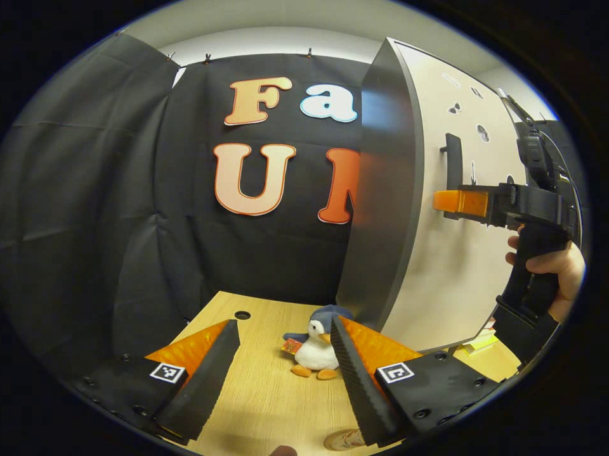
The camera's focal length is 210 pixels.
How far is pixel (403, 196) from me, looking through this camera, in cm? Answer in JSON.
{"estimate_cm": 32.7}
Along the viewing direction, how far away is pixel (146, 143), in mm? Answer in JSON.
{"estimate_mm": 628}
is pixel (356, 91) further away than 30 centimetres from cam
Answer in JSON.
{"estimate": true}
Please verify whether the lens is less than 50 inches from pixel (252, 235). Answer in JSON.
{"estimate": true}
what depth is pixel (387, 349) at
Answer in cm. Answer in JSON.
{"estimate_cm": 9.0}
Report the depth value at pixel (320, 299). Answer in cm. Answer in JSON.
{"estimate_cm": 85.9}
